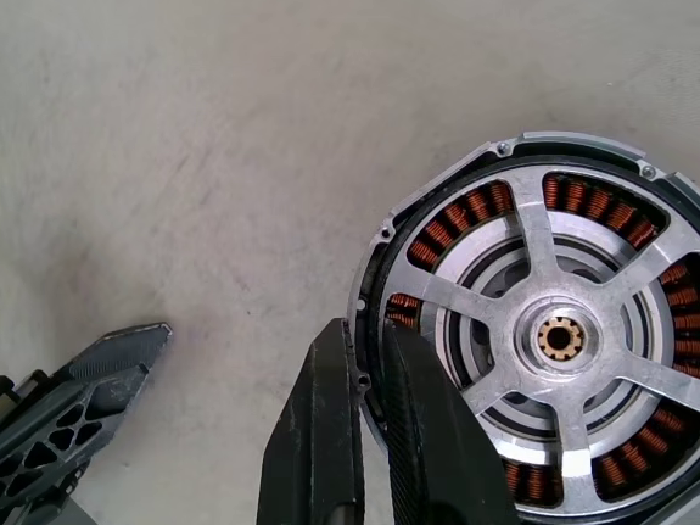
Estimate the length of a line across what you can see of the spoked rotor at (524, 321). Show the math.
Physical size ≈ 7.8 cm
Opposite edges: (524, 134), (524, 521)
Size in pixels = 521 - 134 = 387 px
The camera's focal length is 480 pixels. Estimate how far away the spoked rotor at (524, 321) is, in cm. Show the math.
Depth = focal length × physical size / size in pixels = 480 × 7.8 / 387 = 9.7 cm
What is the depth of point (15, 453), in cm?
16.7
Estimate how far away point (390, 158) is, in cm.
16.1
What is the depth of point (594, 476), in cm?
9.6
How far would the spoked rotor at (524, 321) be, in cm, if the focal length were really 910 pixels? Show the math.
Depth = focal length × physical size / size in pixels = 910 × 7.8 / 387 = 18.3 cm
